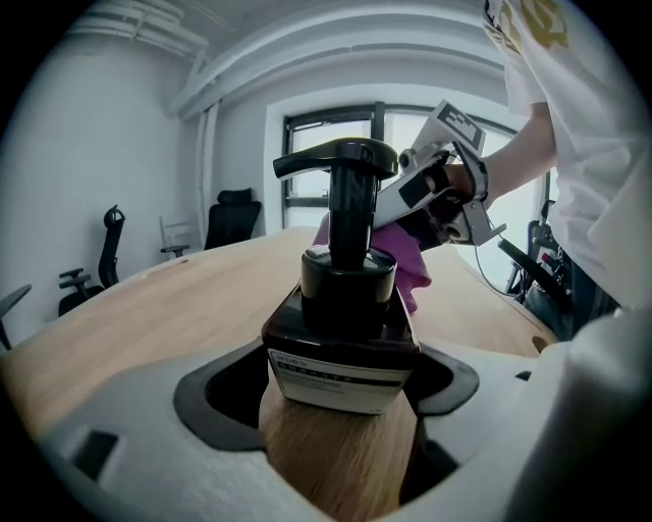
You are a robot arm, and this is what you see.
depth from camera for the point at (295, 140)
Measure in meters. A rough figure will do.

approx. 1.27 m

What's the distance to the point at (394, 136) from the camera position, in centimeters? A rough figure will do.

approx. 104 cm

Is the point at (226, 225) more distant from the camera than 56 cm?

yes

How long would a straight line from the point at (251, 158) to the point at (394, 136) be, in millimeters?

approx. 1294 mm

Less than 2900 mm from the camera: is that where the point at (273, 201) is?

yes

